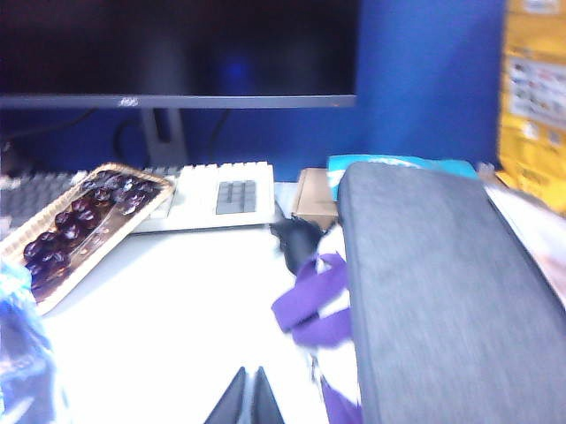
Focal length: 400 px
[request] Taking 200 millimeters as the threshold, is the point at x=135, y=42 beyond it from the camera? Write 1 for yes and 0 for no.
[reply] 1
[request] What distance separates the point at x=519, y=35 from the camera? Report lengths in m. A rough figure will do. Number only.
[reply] 0.53
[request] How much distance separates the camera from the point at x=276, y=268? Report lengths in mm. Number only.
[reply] 497
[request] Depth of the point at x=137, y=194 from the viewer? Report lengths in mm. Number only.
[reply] 551
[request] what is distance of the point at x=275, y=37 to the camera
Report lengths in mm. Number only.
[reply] 506
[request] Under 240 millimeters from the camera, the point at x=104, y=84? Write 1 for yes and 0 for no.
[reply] 0
